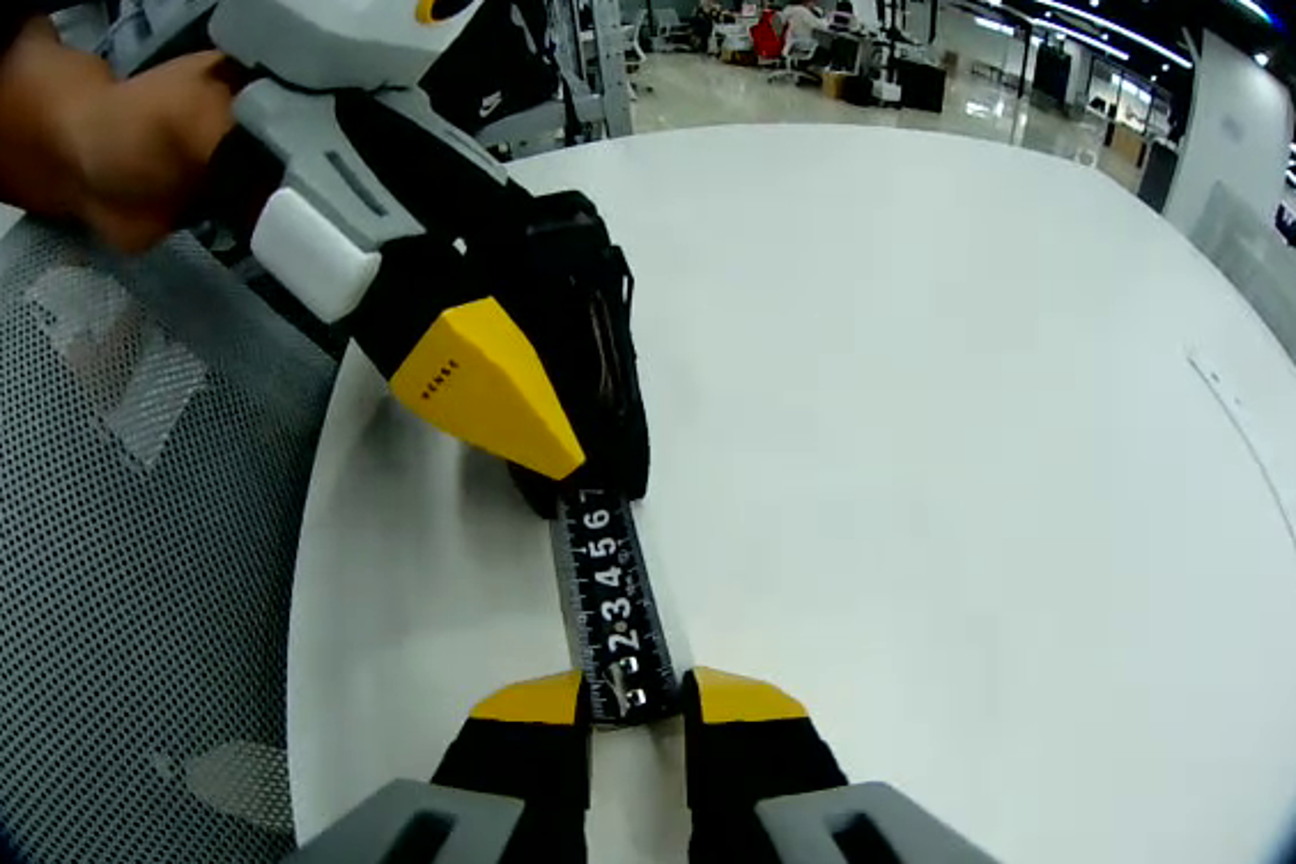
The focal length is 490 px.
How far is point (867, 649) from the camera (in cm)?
12.0
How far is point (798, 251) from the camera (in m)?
0.251
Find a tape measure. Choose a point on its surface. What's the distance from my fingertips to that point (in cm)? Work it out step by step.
Where the fingertips would meet: at (654, 666), depth ≈ 12.5 cm
Tape measure: at (616, 635), depth ≈ 11.9 cm
Ahead = object depth − fingertip depth = 11.9 − 12.5 = -0.6 cm
Right of the fingertips ≈ -1.0 cm
Down from the fingertips ≈ -1.3 cm
Total distance = √(ahead² + right² + down²) = √((-0.6)² + (-1.0)² + (-1.3)²) = 1.7 cm
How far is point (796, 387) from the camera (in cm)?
18.6
